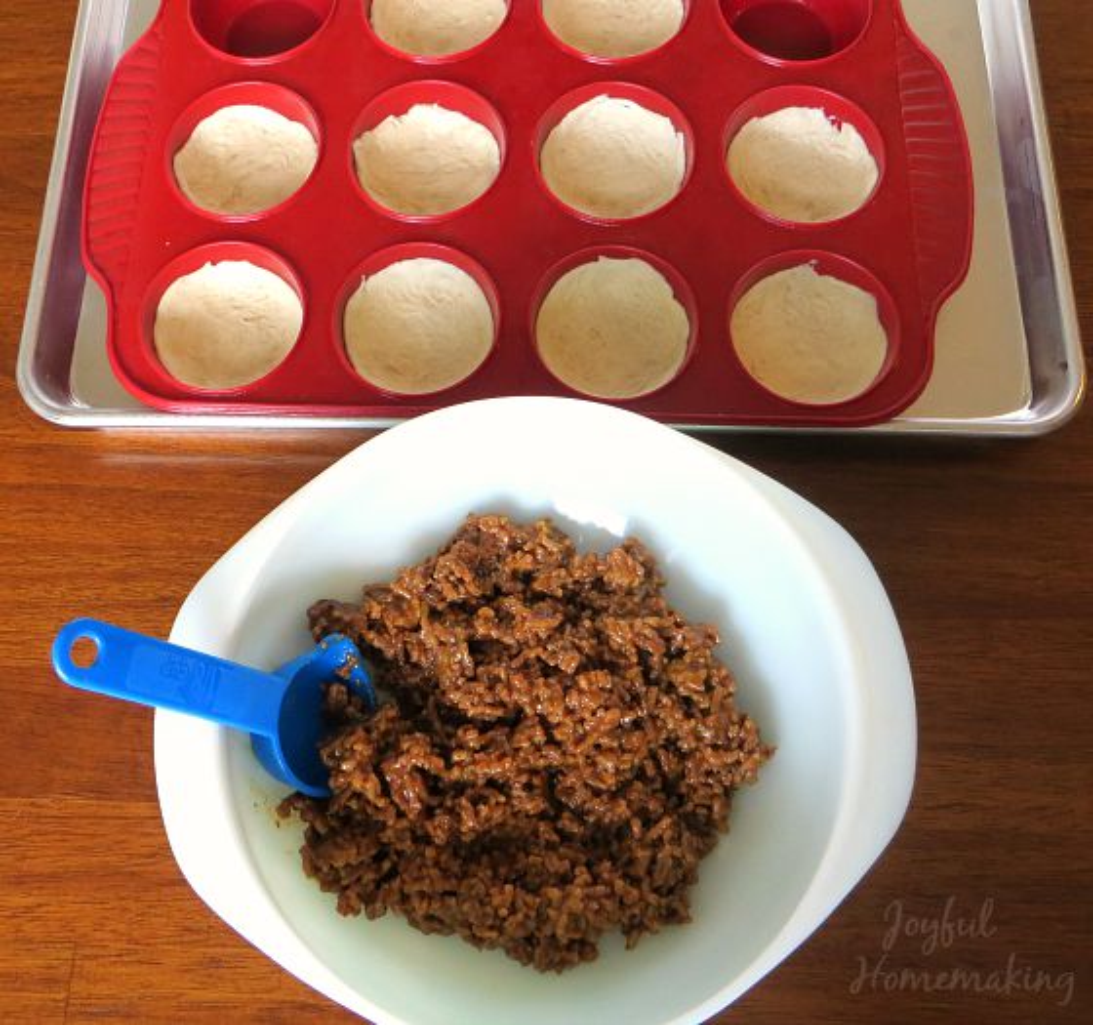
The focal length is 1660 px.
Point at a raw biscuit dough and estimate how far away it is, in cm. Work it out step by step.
Pixel: (613, 328)
Edge pixels: (537, 323), (689, 334)
Apparent size = sqrt((689 - 537)**2 + (334 - 323)**2) = 152 px
True size ~ 7.1 cm
Distance = focal length * true size / apparent size = 1660 * 7.1 / 152 = 77.5 cm
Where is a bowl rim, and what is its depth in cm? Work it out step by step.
Pixel: (215, 750)
Edge pixels: (157, 727), (912, 703)
Apparent size = sqrt((912 - 157)**2 + (727 - 703)**2) = 755 px
True size ~ 26.1 cm
Distance = focal length * true size / apparent size = 1660 * 26.1 / 755 = 57.4 cm
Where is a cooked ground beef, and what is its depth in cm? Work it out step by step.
Pixel: (527, 746)
Edge pixels: (348, 914), (668, 610)
Apparent size = sqrt((668 - 348)**2 + (914 - 610)**2) = 441 px
True size ~ 16.6 cm
Distance = focal length * true size / apparent size = 1660 * 16.6 / 441 = 62.5 cm
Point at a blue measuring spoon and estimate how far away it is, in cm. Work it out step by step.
Pixel: (221, 690)
Edge pixels: (53, 647), (373, 705)
Apparent size = sqrt((373 - 53)**2 + (705 - 647)**2) = 325 px
True size ~ 11.3 cm
Distance = focal length * true size / apparent size = 1660 * 11.3 / 325 = 57.7 cm
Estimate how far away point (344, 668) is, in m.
0.627
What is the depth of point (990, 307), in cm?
80.0
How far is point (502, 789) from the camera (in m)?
0.627
